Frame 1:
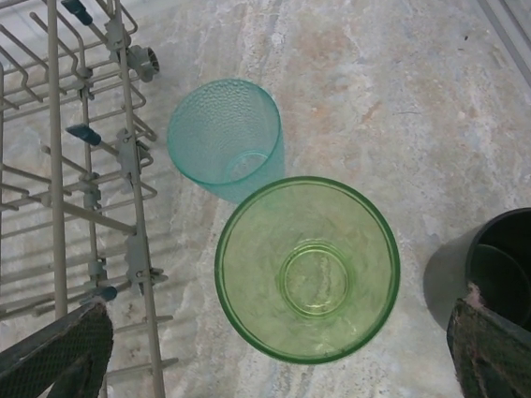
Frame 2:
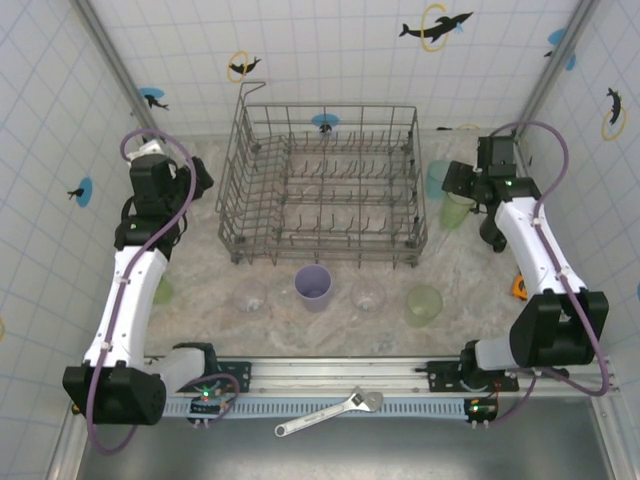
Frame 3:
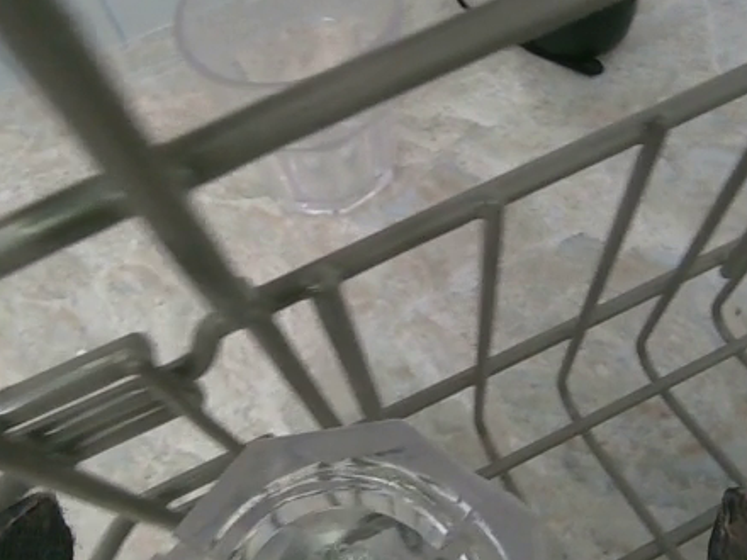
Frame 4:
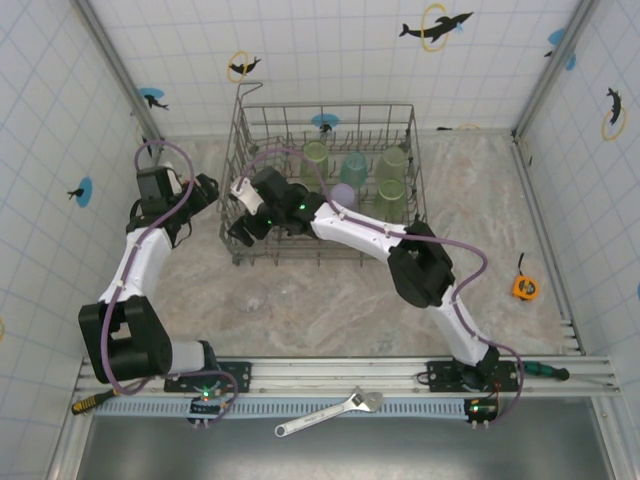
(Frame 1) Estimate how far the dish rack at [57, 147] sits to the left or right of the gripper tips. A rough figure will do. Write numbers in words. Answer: eleven centimetres to the left
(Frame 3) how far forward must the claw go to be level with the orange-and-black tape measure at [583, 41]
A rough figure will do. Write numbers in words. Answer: twenty-six centimetres
